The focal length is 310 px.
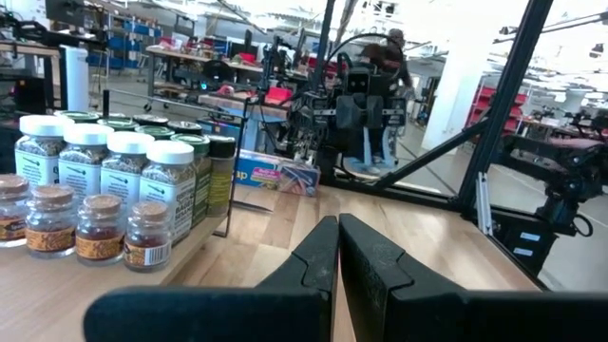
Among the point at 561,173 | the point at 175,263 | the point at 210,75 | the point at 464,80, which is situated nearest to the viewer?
the point at 175,263

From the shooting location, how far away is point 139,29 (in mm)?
4064

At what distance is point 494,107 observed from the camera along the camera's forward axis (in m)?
0.696

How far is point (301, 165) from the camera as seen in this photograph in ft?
2.235

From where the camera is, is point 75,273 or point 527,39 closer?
point 75,273

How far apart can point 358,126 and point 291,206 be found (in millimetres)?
201

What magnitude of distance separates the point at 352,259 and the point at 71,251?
1.043ft

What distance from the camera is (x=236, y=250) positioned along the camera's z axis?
430 millimetres

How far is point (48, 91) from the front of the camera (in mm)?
2906

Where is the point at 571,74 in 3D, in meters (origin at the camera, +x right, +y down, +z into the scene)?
(3.484, -1.304, 3.995)

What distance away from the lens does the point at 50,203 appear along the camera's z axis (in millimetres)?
267

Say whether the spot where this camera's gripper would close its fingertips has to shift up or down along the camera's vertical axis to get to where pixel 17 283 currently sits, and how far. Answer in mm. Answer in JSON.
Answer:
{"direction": "down", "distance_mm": 70}

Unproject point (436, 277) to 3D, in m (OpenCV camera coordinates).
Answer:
(0.026, 0.021, 0.062)

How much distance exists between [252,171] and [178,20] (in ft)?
13.554

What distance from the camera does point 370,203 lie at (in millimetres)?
709

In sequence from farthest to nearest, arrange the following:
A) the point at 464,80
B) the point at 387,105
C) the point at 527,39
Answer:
the point at 464,80, the point at 527,39, the point at 387,105

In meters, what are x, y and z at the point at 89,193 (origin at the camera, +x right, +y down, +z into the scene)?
(-0.226, 0.020, 0.318)

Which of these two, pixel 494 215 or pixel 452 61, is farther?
pixel 452 61

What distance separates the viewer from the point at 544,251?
76.0 centimetres

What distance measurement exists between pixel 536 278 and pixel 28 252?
27.29 inches

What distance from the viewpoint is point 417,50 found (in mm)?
4169

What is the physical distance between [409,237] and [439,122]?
4.038 meters

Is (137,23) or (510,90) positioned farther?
(137,23)

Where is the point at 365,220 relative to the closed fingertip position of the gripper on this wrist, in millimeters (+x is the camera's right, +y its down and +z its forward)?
(107, 74, 500)

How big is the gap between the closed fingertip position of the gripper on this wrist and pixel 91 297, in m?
0.246

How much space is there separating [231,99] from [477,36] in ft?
11.148

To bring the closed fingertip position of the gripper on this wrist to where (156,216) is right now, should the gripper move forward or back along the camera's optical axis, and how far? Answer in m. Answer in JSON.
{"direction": "forward", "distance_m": 0.168}
